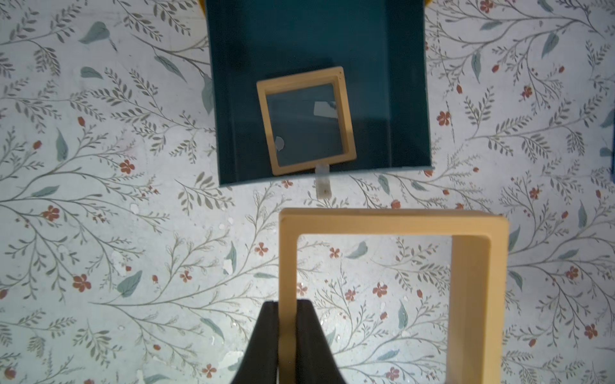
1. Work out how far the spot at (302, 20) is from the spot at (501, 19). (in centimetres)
22.7
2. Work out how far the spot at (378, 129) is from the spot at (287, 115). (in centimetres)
10.2
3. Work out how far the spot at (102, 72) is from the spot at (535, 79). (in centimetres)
48.0
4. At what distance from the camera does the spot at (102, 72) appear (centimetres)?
22.7
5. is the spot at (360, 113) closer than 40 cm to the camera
yes
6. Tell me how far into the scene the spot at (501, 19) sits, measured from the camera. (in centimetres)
24.3
